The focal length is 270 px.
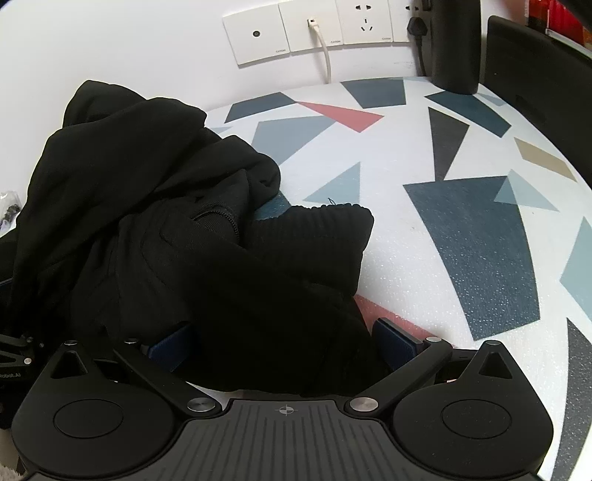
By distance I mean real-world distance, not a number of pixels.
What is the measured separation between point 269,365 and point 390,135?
26.0 centimetres

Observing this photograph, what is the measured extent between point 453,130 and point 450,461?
329mm

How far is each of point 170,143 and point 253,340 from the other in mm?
156

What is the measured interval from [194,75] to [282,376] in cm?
45.1

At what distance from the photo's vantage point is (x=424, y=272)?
168mm

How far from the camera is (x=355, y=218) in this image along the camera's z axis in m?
0.160

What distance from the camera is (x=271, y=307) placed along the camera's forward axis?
0.395ft

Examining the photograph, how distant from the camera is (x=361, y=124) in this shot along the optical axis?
0.287 meters

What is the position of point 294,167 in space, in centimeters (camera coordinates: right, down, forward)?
(0.9, -8.8, 26.0)

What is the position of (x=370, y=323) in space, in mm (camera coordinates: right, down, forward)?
(50, 39, 157)

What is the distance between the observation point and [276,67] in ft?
1.205

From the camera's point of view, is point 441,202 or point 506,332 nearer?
point 506,332

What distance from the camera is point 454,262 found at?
0.166 metres

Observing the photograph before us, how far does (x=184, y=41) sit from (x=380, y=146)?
0.338 meters

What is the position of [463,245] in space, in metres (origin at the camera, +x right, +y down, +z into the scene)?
(0.128, -0.008, 0.172)

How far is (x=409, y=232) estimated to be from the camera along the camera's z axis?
0.189 m

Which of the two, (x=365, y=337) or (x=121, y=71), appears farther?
(x=121, y=71)

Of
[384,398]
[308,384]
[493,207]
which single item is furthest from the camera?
[493,207]

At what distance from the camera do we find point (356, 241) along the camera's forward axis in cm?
15.5

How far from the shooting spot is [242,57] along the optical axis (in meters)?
0.348

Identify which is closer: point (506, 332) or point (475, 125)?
point (506, 332)

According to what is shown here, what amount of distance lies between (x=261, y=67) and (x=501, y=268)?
16.61 inches

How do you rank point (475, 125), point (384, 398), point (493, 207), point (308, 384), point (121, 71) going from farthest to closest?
1. point (121, 71)
2. point (475, 125)
3. point (493, 207)
4. point (308, 384)
5. point (384, 398)
